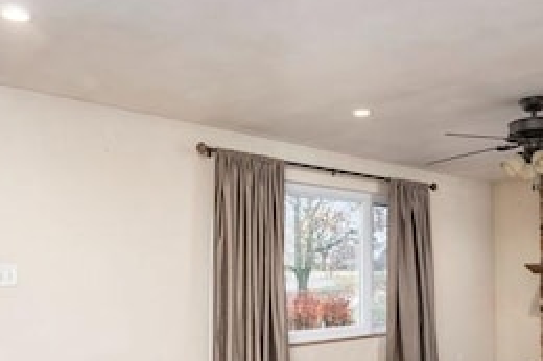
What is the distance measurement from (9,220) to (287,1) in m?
2.05

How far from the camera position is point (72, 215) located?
11.8ft

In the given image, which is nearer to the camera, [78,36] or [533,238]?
[78,36]

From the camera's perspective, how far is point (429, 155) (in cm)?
537

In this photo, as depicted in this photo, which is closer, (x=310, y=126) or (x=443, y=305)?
(x=310, y=126)

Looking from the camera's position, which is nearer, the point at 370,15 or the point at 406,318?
the point at 370,15

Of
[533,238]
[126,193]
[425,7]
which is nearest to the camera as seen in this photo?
[425,7]

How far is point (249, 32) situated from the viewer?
2695 mm

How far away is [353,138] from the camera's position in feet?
15.4

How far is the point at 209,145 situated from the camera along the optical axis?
433 centimetres

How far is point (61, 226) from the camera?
3555mm

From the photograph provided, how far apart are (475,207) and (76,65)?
16.2 feet

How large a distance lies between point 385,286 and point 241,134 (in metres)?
2.14

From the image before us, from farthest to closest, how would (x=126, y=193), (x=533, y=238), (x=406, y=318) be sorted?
(x=533, y=238), (x=406, y=318), (x=126, y=193)

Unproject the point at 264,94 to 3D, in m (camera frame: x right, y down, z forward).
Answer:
(-0.04, -0.49, 3.59)

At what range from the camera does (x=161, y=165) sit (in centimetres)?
406

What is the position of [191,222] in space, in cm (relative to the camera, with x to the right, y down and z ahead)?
(-57, 32, 417)

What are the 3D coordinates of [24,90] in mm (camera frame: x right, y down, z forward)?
(-1428, -495, 3529)

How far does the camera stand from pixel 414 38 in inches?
109

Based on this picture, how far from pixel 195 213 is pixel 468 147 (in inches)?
95.1

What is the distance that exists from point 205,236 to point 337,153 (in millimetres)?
1566

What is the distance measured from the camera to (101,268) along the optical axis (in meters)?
3.69

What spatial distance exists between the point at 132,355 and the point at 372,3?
2615mm
